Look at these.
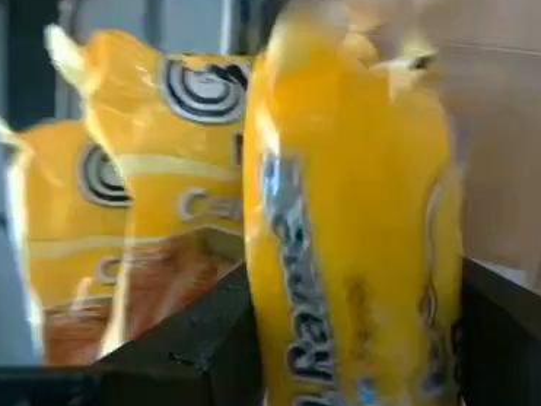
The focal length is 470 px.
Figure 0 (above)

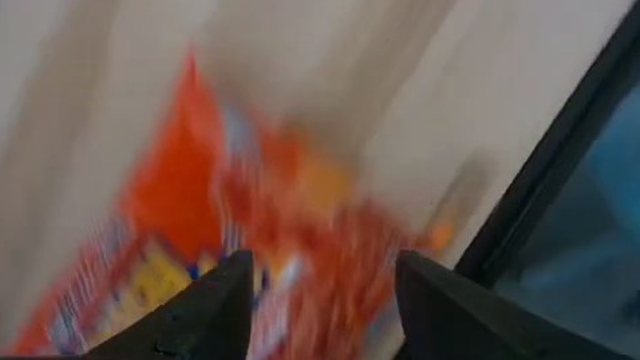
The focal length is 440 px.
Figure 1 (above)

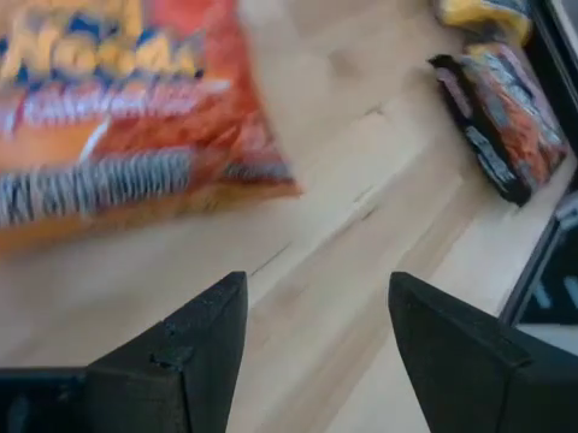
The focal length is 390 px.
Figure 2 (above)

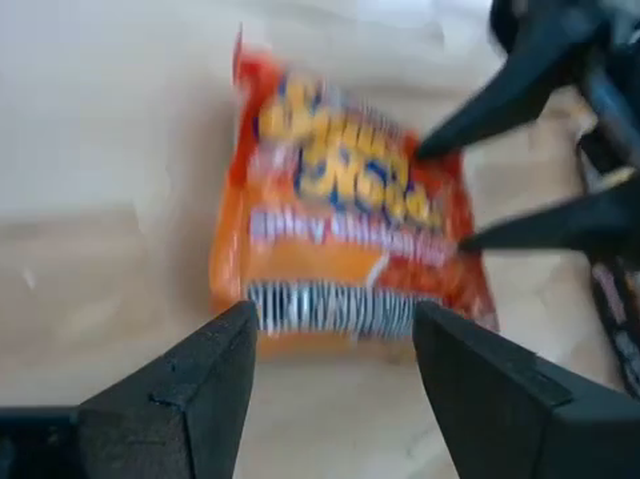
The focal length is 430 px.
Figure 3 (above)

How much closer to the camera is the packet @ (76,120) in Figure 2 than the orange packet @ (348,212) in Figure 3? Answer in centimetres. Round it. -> 2 cm.
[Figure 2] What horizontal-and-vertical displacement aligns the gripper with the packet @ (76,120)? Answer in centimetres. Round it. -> Left by 8 cm and up by 4 cm.
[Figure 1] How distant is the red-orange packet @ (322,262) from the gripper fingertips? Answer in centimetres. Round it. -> 5 cm.
